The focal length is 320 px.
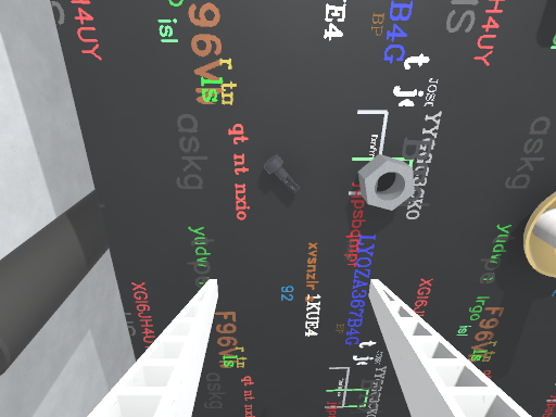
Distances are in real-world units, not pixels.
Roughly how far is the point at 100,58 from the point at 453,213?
1.038ft

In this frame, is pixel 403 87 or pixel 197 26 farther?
pixel 403 87

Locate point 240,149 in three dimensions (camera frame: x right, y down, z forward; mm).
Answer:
(-31, -48, 262)

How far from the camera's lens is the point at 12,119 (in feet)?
1.710

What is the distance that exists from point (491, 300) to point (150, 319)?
35.8 centimetres

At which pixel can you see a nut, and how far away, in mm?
(394, 191), 272 mm

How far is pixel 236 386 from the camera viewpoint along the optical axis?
0.378 metres

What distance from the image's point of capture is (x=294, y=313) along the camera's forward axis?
1.102 ft

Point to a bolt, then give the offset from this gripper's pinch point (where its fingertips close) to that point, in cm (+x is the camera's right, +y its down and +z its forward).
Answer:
(280, 173), offset (-0.6, -7.2, 8.6)

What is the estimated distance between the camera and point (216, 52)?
9.14 inches

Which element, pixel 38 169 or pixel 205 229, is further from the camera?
pixel 38 169

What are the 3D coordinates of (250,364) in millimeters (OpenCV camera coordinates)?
(-31, 177, 364)

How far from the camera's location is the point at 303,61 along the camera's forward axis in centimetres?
23.7

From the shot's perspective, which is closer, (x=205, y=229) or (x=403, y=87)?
(x=403, y=87)

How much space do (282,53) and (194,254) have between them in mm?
189

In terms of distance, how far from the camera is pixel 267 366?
1.203ft

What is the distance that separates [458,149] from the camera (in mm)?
269

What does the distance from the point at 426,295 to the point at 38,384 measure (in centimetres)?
67.5

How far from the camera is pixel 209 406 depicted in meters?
0.391
